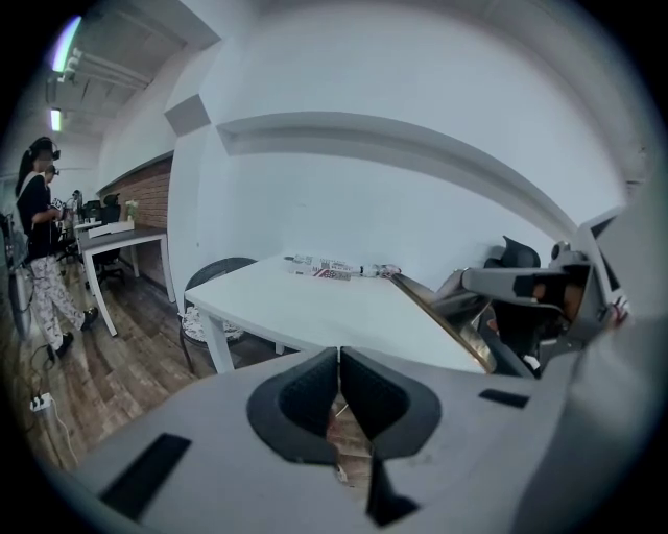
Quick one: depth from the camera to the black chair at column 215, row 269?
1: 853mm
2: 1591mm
1

